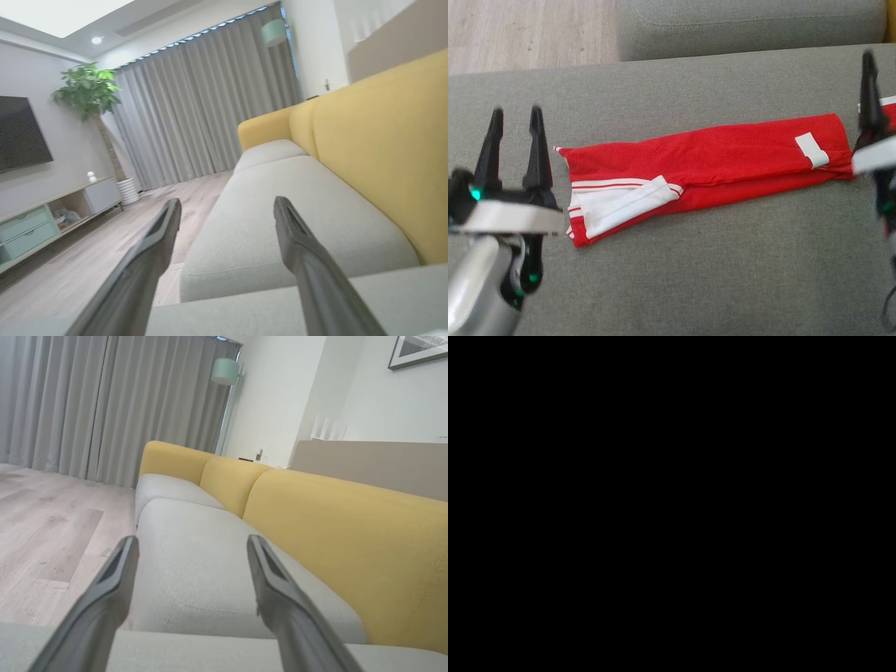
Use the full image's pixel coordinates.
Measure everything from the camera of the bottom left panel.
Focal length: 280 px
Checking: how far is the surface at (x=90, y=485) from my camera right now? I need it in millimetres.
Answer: roughly 2958 mm
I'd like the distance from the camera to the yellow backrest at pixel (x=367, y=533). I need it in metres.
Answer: roughly 0.875 m
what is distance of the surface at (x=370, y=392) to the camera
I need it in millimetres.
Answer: roughly 1796 mm
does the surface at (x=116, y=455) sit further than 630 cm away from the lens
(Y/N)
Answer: N
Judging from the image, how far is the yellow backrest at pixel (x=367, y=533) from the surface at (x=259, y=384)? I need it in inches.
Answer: roughly 88.2 in
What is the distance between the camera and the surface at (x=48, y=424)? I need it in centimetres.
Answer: roughly 306.9 cm
